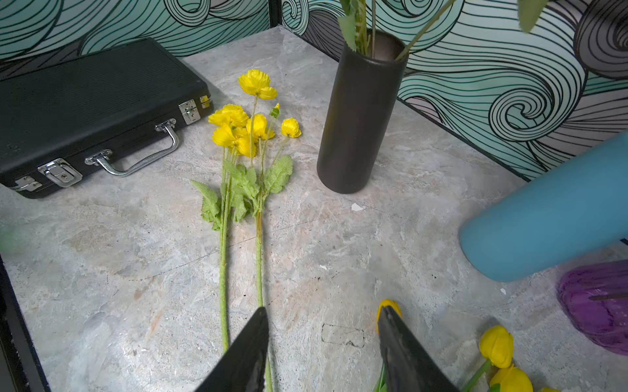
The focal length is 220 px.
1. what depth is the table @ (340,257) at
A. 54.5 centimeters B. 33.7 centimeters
B
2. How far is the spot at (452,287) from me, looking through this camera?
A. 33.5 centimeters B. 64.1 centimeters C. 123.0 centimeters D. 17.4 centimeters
A
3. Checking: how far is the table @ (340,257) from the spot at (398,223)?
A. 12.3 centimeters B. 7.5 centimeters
A
